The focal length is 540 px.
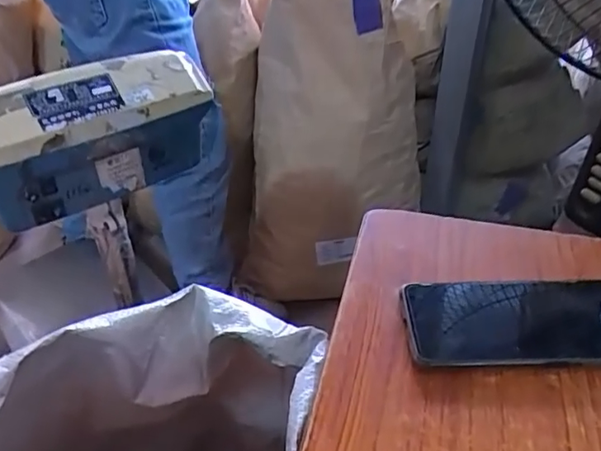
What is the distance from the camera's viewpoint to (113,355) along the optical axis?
0.48 metres

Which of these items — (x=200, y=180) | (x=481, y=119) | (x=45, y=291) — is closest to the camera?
(x=200, y=180)

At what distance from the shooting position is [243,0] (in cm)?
111.5

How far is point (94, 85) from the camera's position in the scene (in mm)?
551

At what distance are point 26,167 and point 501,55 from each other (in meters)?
0.90

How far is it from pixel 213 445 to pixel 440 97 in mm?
795

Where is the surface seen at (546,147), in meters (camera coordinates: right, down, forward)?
(0.546, -0.173, 1.210)

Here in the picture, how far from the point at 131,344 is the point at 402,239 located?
0.25 m

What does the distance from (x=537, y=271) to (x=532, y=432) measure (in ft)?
0.45

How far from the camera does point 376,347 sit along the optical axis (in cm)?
38.9

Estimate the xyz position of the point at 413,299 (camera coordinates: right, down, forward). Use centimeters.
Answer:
(8.8, 5.8, 42.1)

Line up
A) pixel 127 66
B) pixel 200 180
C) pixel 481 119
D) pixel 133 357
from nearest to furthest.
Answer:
pixel 133 357 < pixel 127 66 < pixel 200 180 < pixel 481 119

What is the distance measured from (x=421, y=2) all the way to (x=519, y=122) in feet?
1.07

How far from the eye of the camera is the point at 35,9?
1.13 m

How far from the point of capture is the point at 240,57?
108.6 cm

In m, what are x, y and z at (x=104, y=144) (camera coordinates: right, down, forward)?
(-0.208, -0.085, 0.567)

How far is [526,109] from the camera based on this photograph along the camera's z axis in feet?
3.63

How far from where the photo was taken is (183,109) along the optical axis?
59.6 centimetres

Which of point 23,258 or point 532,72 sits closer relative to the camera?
point 532,72

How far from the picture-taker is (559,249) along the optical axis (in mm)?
449

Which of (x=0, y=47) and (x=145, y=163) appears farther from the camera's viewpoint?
(x=0, y=47)

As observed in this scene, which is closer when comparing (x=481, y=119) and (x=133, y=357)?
(x=133, y=357)

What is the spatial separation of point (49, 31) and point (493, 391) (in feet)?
3.70
